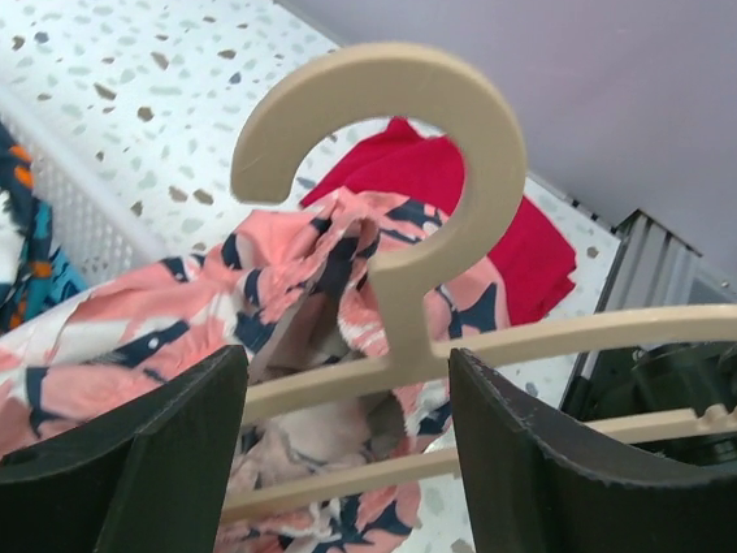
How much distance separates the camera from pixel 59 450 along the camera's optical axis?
0.247 feet

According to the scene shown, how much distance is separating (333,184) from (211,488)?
0.422 metres

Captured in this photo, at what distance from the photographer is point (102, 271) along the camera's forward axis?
369 millimetres

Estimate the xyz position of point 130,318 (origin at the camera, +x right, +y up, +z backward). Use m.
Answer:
(-0.121, -0.021, -0.258)

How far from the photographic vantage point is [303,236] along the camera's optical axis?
311mm

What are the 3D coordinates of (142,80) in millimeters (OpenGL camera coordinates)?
(-234, 203, -522)

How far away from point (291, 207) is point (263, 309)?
0.782 ft

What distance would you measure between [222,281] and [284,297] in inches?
1.58

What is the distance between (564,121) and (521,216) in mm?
148

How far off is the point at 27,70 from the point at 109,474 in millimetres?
557

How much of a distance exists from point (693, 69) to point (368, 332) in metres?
0.449

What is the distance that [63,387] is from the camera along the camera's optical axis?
223mm

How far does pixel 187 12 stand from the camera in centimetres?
59.0

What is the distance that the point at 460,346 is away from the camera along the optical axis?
18.6cm

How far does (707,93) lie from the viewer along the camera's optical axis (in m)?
0.508

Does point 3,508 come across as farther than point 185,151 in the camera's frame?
No

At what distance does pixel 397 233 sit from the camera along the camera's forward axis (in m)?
0.437

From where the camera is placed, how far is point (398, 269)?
0.507 feet

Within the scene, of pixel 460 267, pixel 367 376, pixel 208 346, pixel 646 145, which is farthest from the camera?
pixel 646 145

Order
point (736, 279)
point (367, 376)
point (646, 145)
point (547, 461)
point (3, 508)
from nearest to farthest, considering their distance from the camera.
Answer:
point (3, 508) < point (547, 461) < point (367, 376) < point (646, 145) < point (736, 279)

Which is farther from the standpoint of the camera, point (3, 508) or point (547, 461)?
point (547, 461)

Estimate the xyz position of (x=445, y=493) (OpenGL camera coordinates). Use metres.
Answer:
(0.062, -0.176, -0.408)

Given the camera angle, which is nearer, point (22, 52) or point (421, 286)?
point (421, 286)
